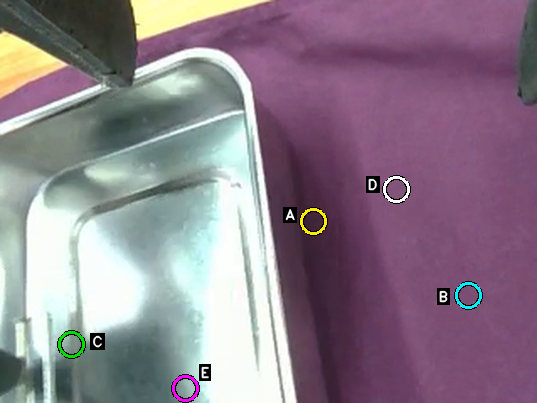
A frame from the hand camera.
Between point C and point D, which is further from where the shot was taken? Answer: point C
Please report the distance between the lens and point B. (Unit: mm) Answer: 247 mm
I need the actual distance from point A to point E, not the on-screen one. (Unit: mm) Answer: 88 mm
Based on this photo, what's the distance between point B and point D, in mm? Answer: 51 mm
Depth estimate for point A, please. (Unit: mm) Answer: 285 mm
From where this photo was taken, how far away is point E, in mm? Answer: 284 mm
